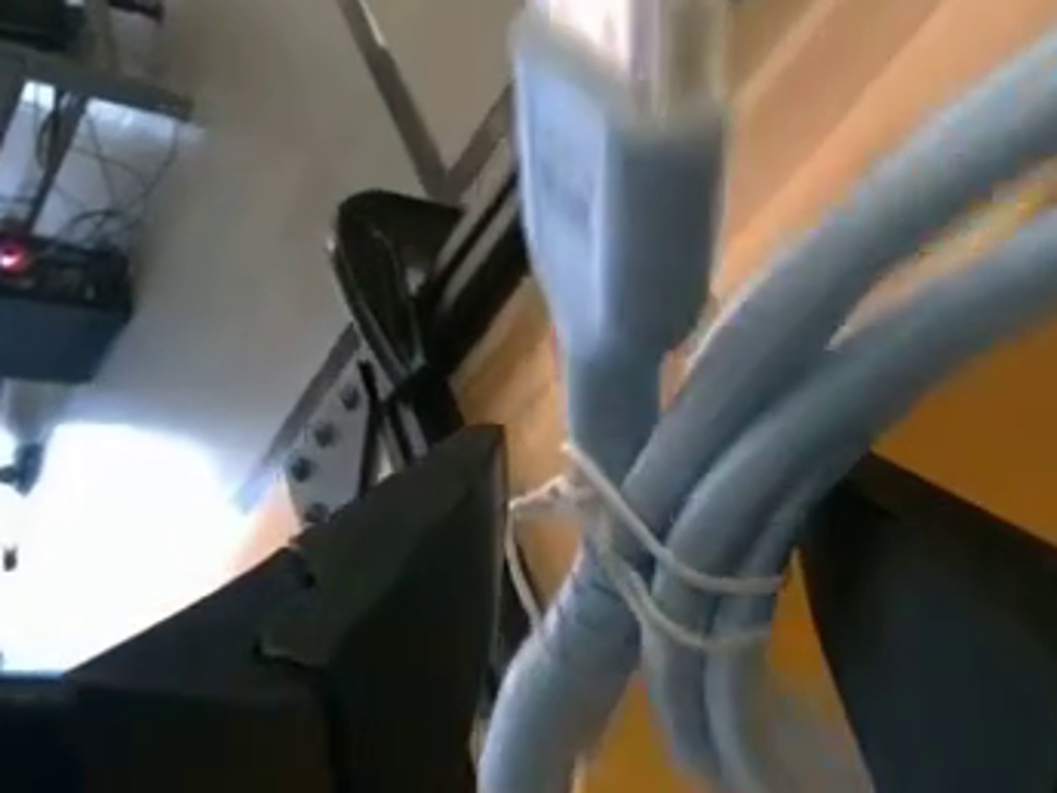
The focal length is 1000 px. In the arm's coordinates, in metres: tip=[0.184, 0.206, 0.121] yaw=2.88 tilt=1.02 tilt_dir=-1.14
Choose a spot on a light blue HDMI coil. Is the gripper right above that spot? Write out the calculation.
Light blue HDMI coil: pixel (781, 419)
Going straight down, the gripper lands at: (1051, 560)
Error right in the image: about 0.026 m (as if seen from straight overhead; perspective puts the point's pixel left of the landing spot)
Error up in the image: about -0.001 m
Image right, in the arm's axes = (cos(yaw), sin(yaw)) = (cos(2.88), sin(2.88)) = (-0.966, 0.259)
Image up, in the arm's axes = (-sin(yaw), cos(yaw)) = (-0.259, -0.966)
Move = error right * image right + error up * image up = 0.026 * (-0.966, 0.259) + (-0.001) * (-0.259, -0.966) = (-0.025, 0.008) m
New position = tip + move = (0.184, 0.206) + (-0.025, 0.008) = (0.159, 0.214) m
Distance to move = sqrt((-0.025)^2 + 0.008^2) = 0.026 m
Lined up (within 0.02 m)? 0.026 >= 0.02, so no
